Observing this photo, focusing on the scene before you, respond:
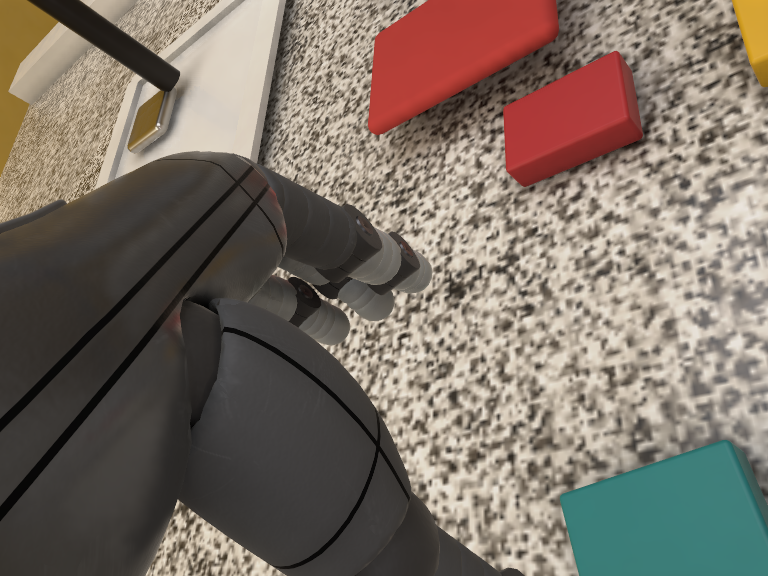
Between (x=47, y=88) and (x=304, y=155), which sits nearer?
(x=304, y=155)

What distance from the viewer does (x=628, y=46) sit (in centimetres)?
47.7

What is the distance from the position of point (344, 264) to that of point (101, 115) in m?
1.299

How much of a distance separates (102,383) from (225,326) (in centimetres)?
1.9

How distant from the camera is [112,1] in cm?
145.9

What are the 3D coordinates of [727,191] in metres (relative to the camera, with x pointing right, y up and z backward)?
(0.197, 0.055, -0.384)

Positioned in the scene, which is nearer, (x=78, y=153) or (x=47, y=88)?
(x=78, y=153)

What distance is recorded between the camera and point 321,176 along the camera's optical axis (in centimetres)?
67.9

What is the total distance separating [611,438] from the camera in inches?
14.64

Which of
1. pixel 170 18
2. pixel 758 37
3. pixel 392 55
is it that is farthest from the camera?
pixel 170 18

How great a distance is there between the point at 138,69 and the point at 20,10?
4.968ft

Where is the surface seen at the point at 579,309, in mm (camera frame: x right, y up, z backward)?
(122, -13, -418)

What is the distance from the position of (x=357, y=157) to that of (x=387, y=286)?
1.628 feet

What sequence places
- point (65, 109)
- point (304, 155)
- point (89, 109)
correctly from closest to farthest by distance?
point (304, 155)
point (89, 109)
point (65, 109)

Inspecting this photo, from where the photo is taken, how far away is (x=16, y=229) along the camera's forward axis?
0.077 metres

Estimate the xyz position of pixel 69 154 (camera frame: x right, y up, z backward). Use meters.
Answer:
(-0.624, 0.265, -1.329)

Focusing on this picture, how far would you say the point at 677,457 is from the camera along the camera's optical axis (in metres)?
0.320

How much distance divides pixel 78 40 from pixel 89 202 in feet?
5.626

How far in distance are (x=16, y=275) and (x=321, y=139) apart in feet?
2.179

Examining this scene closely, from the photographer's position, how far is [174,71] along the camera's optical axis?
98.5 cm

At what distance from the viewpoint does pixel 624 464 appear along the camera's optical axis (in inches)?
14.23

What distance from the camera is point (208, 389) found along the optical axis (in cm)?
7.6

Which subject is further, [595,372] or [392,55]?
[392,55]
